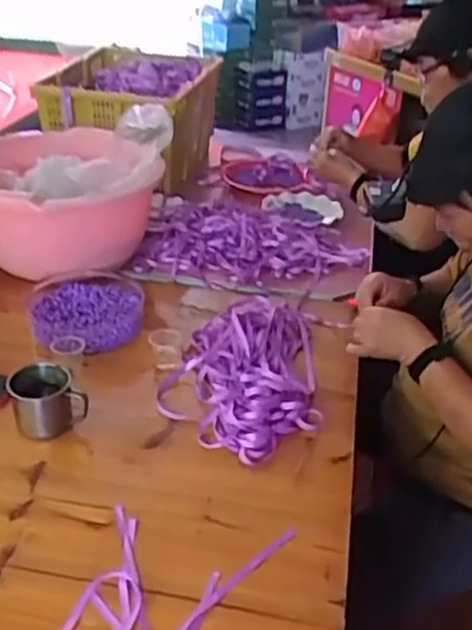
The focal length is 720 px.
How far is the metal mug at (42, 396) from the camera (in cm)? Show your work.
Opposite edges: (10, 398), (88, 399)
Physical size ≈ 11.2 cm
Size in the image = √((88 − 10)² + (399 − 398)²) = 78 px
Depth = focal length × physical size ÷ size in the image = 720 × 11.2 ÷ 78 = 103.4 cm
